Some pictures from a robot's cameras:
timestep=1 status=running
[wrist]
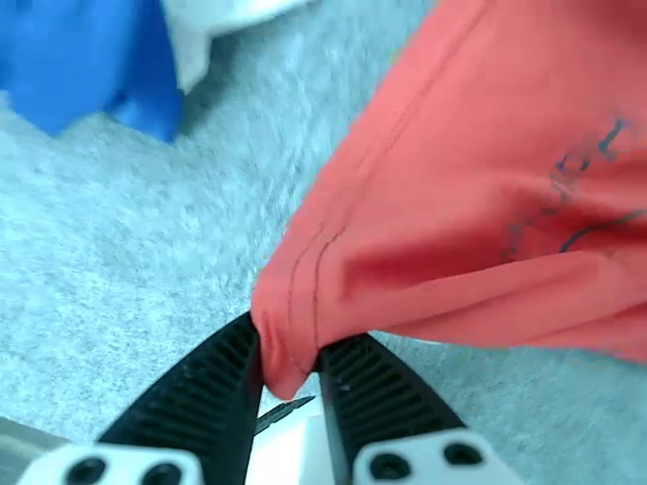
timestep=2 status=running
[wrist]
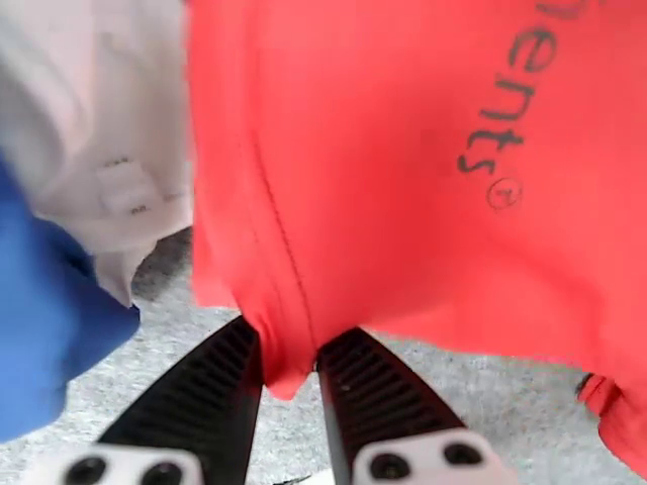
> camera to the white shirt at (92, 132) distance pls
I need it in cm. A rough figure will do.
11
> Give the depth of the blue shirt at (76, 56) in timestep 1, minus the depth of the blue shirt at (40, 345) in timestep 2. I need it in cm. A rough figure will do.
4
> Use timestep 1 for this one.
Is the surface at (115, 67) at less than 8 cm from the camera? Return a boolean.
False
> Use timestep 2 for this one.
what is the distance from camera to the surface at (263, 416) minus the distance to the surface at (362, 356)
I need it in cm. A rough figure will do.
12
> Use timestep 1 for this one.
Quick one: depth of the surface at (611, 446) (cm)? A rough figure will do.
25
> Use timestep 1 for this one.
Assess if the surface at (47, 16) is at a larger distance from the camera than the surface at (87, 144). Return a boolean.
False
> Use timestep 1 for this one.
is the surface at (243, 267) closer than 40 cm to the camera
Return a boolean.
True
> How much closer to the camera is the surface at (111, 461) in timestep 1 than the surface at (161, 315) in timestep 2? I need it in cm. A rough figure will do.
11
